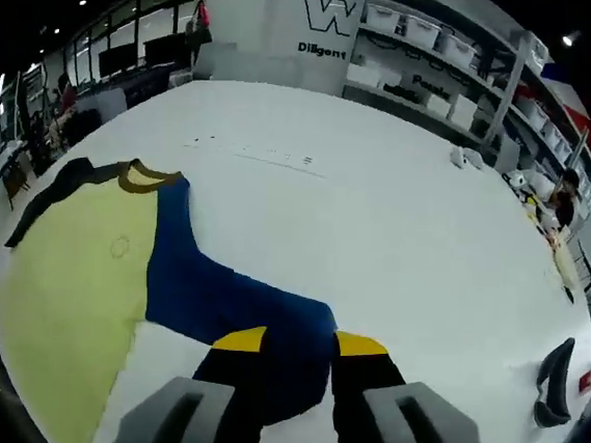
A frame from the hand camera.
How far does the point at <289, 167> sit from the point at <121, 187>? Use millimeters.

288 millimeters

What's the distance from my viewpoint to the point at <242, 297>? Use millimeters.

186 millimeters

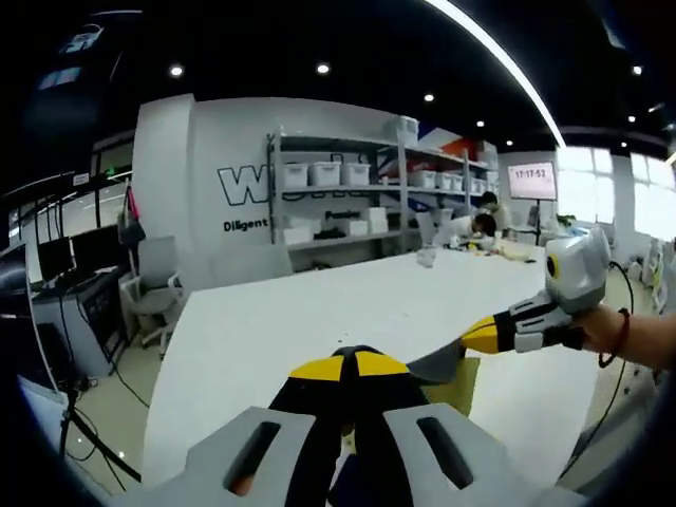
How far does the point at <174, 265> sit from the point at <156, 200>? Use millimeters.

772 millimeters

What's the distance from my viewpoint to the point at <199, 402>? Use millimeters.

297 millimeters

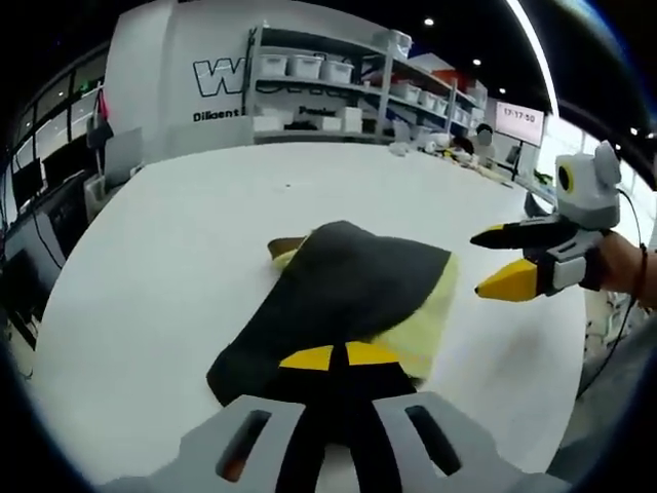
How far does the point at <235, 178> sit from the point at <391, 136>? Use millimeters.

2763 millimeters

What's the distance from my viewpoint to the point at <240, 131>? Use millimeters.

886 millimeters

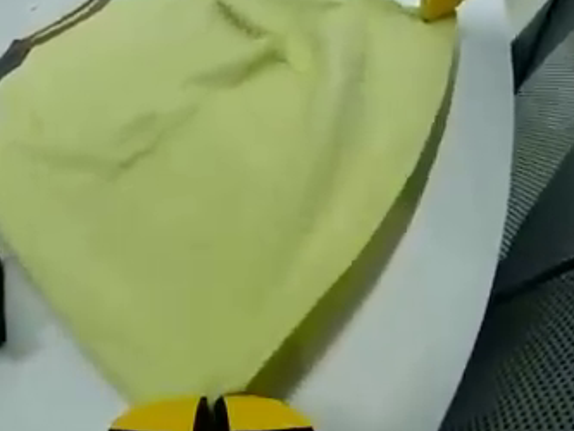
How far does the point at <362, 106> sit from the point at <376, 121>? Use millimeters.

13 millimeters

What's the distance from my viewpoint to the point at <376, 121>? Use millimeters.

205 millimeters

